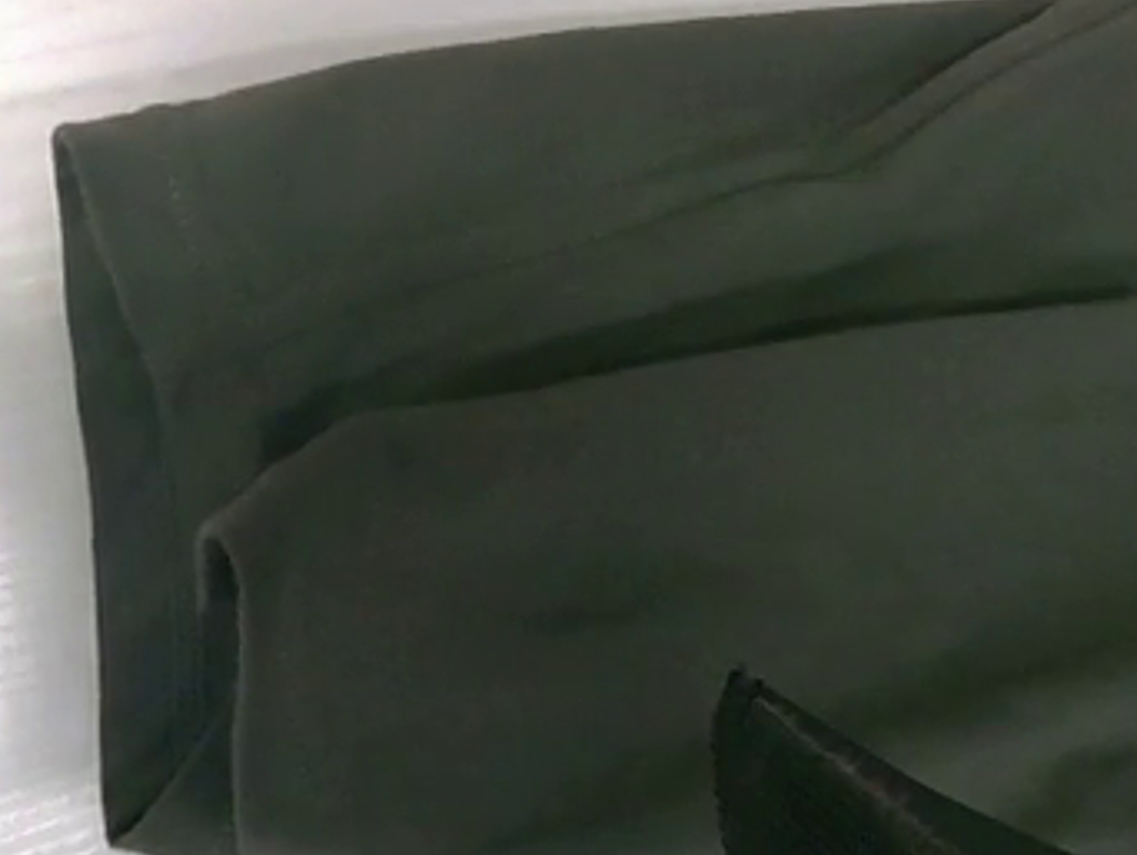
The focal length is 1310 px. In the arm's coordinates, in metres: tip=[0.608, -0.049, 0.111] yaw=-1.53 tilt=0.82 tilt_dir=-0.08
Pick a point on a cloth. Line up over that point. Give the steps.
Cloth: at (949, 364)
Spot straight below the gripper: (293, 621)
Gap right in the picture ≈ 0.117 m
Gap up in the picture ≈ 0.045 m
Picture right, in the arm's axes = (cos(yaw), sin(yaw)) = (cos(-1.53), sin(-1.53)) = (0.041, -0.999)
Picture up, in the arm's axes = (-sin(yaw), cos(yaw)) = (0.999, 0.041)
Move = gap right × picture right + gap up × picture up = 0.117 × (0.041, -0.999) + 0.045 × (0.999, 0.041) = (0.050, -0.115) m
Goal = tip + move = (0.608, -0.049) + (0.050, -0.115) = (0.658, -0.164) m
Length of the move = √(0.050² + (-0.115)²) = 0.125 m
Lined up already (within 0.02 m)? 0.125 ≥ 0.02, so no
